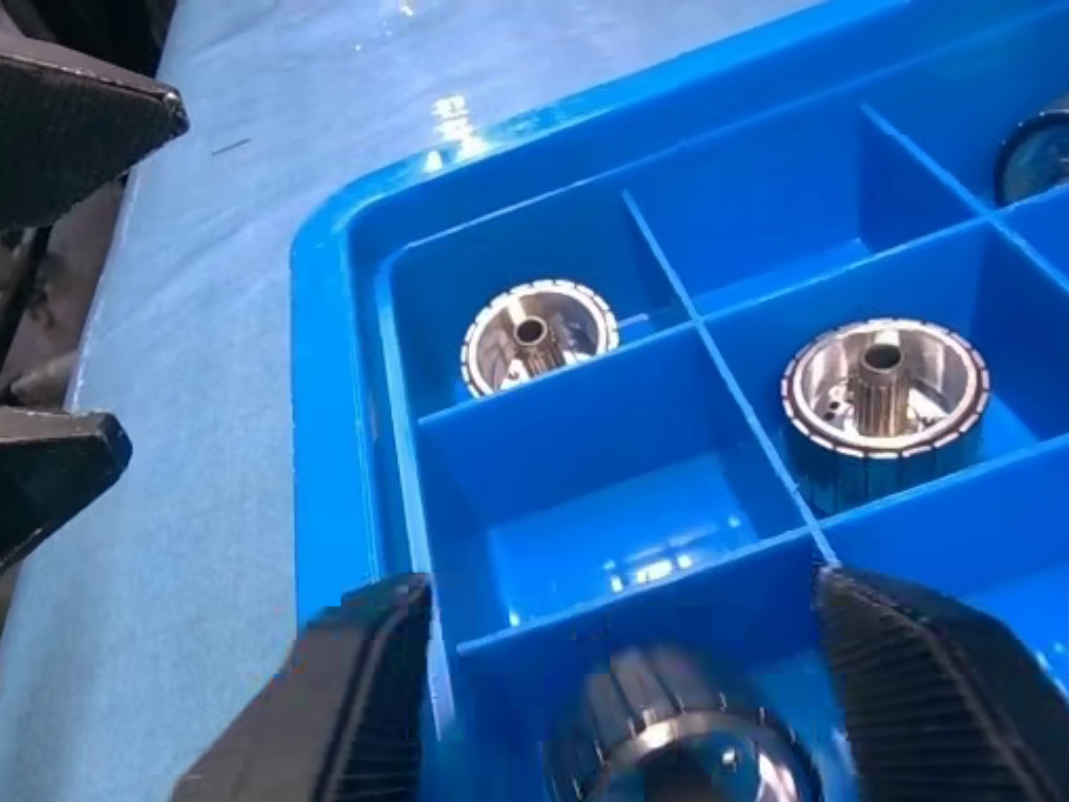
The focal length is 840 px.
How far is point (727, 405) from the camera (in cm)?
15.4
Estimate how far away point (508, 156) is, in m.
0.172
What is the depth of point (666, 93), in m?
0.168
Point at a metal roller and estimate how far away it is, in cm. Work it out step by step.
Position in the image: (886, 398)
Endpoints: (789, 437), (985, 368)
Size in the image = √((985 - 789)² + (437 - 368)²) = 208 px
True size ≈ 3.4 cm
Depth = focal length × true size / size in the image = 840 × 3.4 / 208 = 13.7 cm
